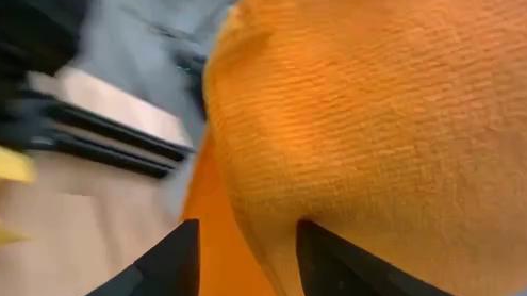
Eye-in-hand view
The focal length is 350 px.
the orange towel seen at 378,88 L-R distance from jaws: 3.6 cm to the right
